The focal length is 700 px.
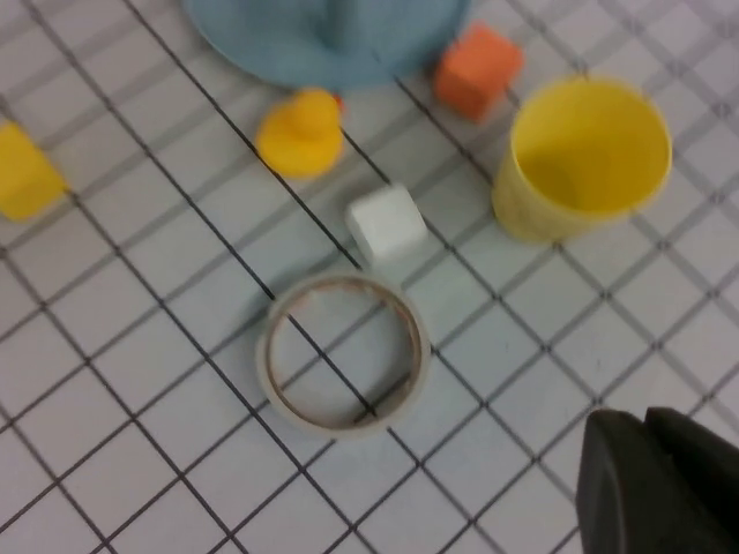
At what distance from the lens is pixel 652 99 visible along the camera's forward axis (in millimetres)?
477

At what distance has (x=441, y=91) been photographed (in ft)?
1.505

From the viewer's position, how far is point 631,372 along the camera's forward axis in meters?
0.418

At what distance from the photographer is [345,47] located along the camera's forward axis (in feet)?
1.516

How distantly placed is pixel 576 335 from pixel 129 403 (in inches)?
10.28

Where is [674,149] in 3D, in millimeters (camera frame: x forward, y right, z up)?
(465, 199, 88)

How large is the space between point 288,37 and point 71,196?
175 millimetres

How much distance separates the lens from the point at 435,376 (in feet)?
1.330

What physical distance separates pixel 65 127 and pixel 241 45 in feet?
0.410

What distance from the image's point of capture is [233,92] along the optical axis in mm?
461

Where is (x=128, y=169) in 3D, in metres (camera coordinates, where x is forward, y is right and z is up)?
(0.440, -0.151, 0.071)

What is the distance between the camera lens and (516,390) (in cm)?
40.9

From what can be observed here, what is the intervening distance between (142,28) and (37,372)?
9.38 inches

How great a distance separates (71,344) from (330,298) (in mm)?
149

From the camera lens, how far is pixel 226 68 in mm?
467

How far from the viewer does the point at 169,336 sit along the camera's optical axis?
40.6 cm

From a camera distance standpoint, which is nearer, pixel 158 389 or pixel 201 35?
pixel 158 389

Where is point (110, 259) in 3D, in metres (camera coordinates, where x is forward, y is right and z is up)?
(0.419, -0.155, 0.014)

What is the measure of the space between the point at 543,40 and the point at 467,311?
20.8 centimetres
